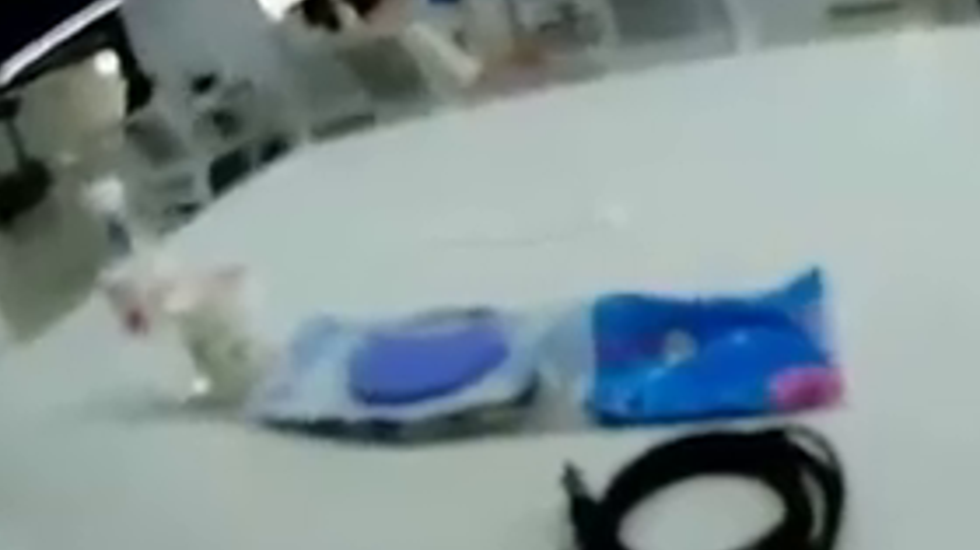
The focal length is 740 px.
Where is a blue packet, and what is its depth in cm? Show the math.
Location: (673, 355)
Edges: (592, 368), (828, 336)
Size in the image = sqrt((828 - 592)**2 + (368 - 336)**2) = 238 px
True size ~ 12.5 cm
Distance from the camera = focal length * true size / size in the image = 740 * 12.5 / 238 = 38.9 cm
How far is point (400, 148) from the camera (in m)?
1.098
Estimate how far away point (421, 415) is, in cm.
39.8
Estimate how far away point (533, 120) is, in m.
1.008
